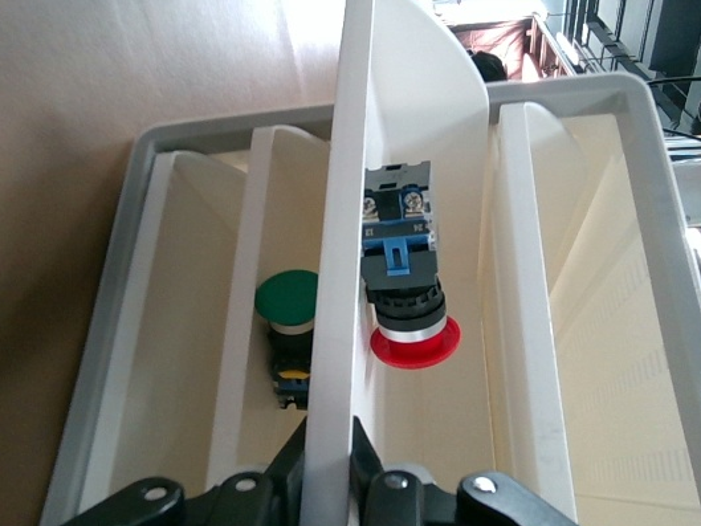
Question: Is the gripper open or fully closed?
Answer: The gripper is partly open, with its fingertips on either side of a white divider.

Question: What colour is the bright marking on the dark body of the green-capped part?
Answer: The dark body has a yellow marking.

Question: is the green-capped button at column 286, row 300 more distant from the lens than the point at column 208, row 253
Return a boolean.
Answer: False

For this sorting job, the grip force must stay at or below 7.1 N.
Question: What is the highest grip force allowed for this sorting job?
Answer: The highest grip force allowed is 7.1 N.

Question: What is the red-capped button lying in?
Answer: A white bin compartment

